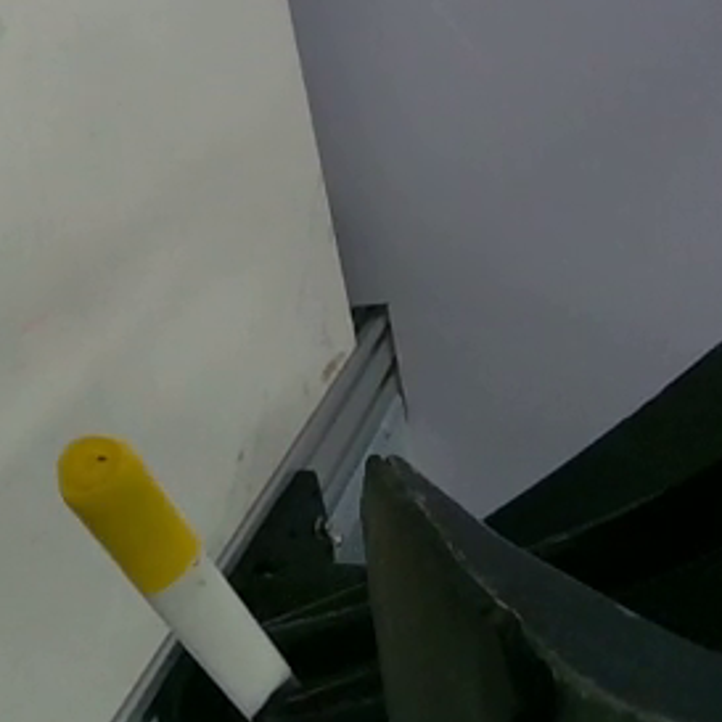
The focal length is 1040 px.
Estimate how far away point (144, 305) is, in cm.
47.8
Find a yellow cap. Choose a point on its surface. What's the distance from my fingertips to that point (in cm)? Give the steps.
Where the fingertips would meet: pixel (165, 464), depth ≈ 14.8 cm
Yellow cap: pixel (109, 490), depth ≈ 15.2 cm
Ahead = object depth - fingertip depth = 15.2 - 14.8 = 0.4 cm
Right of the fingertips ≈ -0.8 cm
Down from the fingertips ≈ 0.5 cm
Total distance = sqrt(ahead^2 + right^2 + down^2) = sqrt(0.4^2 + (-0.8)^2 + 0.5^2) = 1.0 cm
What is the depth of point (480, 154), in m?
0.701
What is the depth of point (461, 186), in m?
0.715
